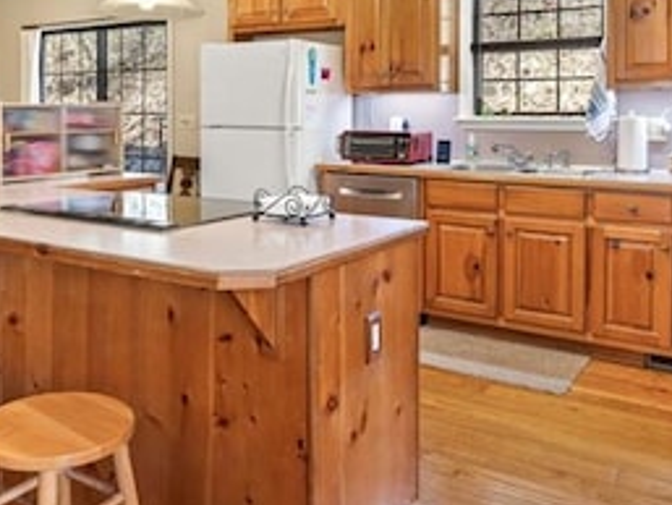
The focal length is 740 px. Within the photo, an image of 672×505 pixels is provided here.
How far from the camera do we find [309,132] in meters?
4.52

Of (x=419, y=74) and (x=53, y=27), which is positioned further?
(x=53, y=27)

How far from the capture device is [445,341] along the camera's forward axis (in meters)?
4.13

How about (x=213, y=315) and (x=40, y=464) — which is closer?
(x=40, y=464)

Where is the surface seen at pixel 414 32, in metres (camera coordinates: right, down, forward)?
(0.46, -1.35, 4.42)

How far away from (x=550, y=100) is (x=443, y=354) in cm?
165

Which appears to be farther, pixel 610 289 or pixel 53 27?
pixel 53 27

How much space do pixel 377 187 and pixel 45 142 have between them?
1865 millimetres

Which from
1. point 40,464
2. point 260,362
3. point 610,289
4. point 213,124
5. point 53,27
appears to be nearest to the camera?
point 40,464

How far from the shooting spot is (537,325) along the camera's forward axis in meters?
3.99

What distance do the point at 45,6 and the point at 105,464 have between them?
19.0 feet

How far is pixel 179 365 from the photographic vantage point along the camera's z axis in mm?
1883

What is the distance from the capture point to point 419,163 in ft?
14.7

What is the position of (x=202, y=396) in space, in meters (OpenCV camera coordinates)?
(-0.34, 0.35, 1.86)

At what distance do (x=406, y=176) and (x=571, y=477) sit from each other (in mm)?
1933

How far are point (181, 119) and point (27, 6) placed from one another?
224 centimetres

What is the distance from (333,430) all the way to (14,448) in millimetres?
708

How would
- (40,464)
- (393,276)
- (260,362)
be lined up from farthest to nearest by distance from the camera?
(393,276) → (260,362) → (40,464)

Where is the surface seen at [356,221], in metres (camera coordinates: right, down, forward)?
(0.05, -0.10, 2.14)

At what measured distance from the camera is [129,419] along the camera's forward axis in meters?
1.66

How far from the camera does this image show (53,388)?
6.93 feet

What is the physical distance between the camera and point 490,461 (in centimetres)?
281

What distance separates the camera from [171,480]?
6.43 ft
